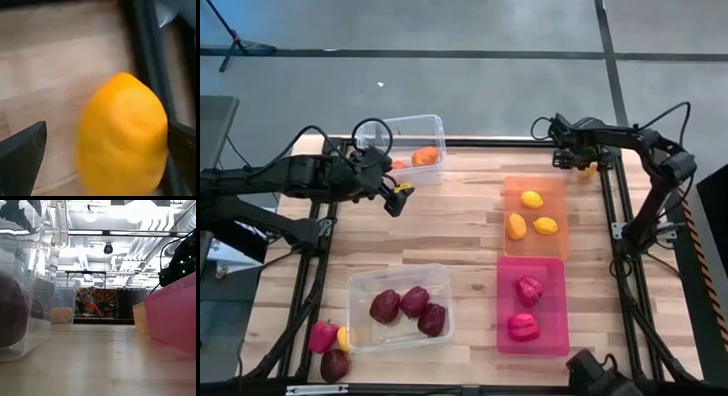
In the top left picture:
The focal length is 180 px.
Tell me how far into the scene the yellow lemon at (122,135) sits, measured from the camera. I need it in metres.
0.094 metres
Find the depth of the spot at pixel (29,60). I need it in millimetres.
117 millimetres
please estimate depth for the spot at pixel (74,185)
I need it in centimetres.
13.3 centimetres
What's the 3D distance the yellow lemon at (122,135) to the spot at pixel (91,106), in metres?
0.026 metres
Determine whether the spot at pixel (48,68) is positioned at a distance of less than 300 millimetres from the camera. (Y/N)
Y
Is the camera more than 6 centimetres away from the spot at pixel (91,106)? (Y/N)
Y
